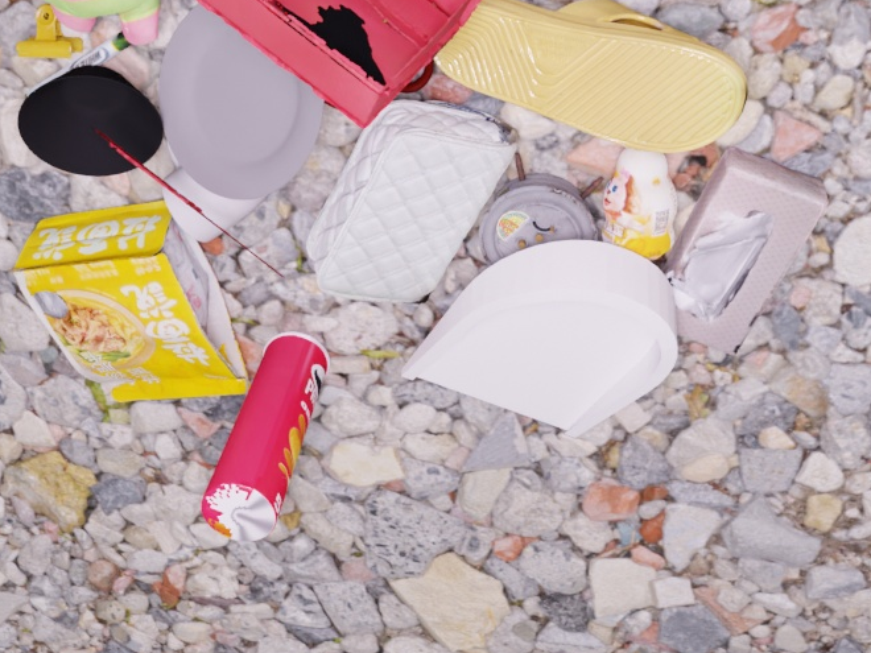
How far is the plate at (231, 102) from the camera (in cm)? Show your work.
Opposite edges: (165, 48), (307, 156)
Real size ≈ 15.3 cm
Size in the image = √((307 - 165)² + (156 - 48)²) = 178 px
Focal length ≈ 1210 px
Distance = focal length · real size / size in the image = 1210 · 15.3 / 178 = 104.0 cm
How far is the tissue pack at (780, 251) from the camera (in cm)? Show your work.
Opposite edges: (784, 167), (687, 341)
Real size ≈ 17.5 cm
Size in the image = √((784 - 687)² + (341 - 167)²) = 199 px
Distance = focal length · real size / size in the image = 1210 · 17.5 / 199 = 106.4 cm
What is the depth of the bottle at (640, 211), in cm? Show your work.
Opposite edges: (640, 149), (640, 255)
Real size ≈ 9.1 cm
Size in the image = 255 - 149 = 106 px
Distance = focal length · real size / size in the image = 1210 · 9.1 / 106 = 103.9 cm
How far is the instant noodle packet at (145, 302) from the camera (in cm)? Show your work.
Opposite edges: (25, 301), (224, 301)
Real size ≈ 19.5 cm
Size in the image = 224 - 25 = 199 px
Distance = focal length · real size / size in the image = 1210 · 19.5 / 199 = 118.6 cm
